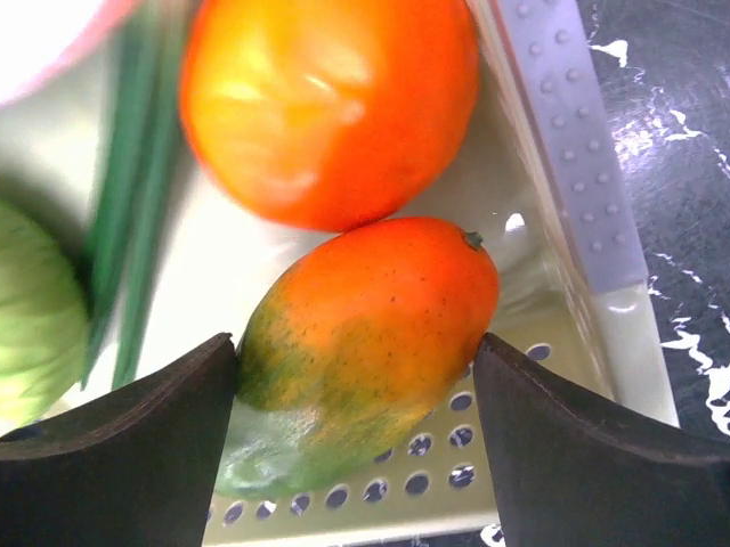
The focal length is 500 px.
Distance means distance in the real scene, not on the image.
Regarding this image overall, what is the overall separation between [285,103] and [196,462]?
0.085 meters

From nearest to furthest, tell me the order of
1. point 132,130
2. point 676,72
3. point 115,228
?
point 676,72 → point 132,130 → point 115,228

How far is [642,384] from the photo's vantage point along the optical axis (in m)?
0.115

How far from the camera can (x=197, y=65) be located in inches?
4.71

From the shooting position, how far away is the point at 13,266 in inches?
6.81

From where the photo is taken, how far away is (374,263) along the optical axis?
129 mm

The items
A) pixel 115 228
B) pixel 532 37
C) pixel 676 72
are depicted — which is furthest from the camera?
pixel 115 228

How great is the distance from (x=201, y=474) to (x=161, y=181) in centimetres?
11.6

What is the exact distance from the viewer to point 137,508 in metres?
0.081

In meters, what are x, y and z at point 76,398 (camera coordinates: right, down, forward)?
(-0.160, 0.069, 0.270)

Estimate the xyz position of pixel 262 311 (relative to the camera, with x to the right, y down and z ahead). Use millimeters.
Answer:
(-29, 11, 138)

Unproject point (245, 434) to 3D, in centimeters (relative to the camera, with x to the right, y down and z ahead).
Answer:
(-3.3, 4.4, 13.4)

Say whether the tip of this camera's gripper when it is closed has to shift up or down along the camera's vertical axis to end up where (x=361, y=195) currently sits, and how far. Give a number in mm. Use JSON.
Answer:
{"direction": "up", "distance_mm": 41}

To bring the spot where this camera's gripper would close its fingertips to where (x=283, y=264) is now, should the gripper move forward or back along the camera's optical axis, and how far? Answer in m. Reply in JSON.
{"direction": "forward", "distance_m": 0.056}

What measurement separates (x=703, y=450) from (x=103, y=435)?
0.275ft

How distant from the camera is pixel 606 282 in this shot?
0.103 m

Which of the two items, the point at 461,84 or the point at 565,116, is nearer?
the point at 565,116

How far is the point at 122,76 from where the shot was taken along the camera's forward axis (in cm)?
17.4

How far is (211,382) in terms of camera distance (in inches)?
4.74

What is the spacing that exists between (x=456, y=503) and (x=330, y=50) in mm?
126

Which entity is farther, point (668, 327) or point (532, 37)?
point (668, 327)

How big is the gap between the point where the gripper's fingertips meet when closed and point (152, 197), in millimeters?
101

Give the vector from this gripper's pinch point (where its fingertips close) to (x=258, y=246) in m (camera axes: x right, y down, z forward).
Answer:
(-0.041, -0.032, 0.053)

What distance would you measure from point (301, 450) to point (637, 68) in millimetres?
151

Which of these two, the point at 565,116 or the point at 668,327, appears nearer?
the point at 565,116

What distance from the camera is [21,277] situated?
174 millimetres

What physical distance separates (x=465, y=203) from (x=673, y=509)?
0.135 m
